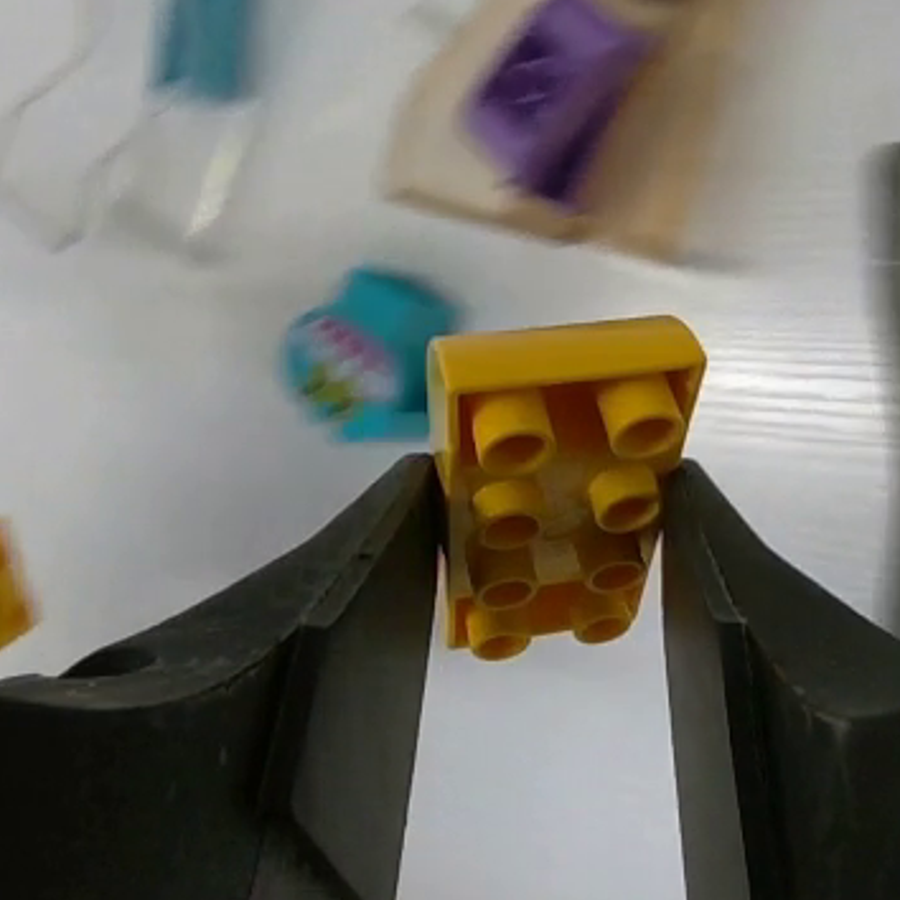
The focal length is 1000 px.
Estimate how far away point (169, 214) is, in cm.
47.2
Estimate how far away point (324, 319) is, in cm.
37.5
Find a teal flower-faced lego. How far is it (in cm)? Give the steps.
Position in the image: (354, 354)
Opposite edges: (341, 439), (386, 272)
Apparent size = √((386 − 341)² + (439 − 272)²) = 173 px
Real size ≈ 6.4 cm
Distance = focal length × real size ÷ apparent size = 1000 × 6.4 ÷ 173 = 37.0 cm
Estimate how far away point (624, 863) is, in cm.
33.3
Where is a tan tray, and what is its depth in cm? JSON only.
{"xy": [659, 138], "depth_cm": 34.5}
